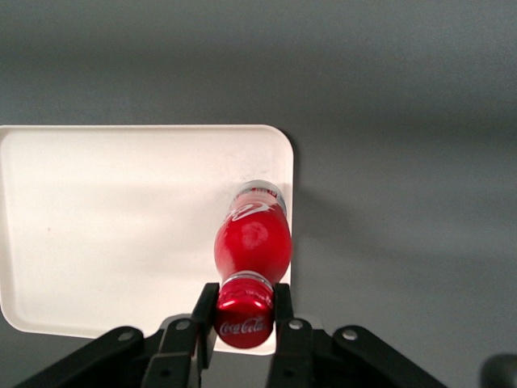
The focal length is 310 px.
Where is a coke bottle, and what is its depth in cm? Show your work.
Location: (254, 246)
Edges: (216, 264), (288, 264)
Apparent size = 288 - 216 = 72 px
Real size ~ 4.4 cm
Distance = focal length * real size / apparent size = 310 * 4.4 / 72 = 18.9 cm
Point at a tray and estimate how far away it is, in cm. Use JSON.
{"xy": [114, 210], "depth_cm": 37.5}
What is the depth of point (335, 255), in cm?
35.2
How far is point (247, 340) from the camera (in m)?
0.129
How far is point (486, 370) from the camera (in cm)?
34.9
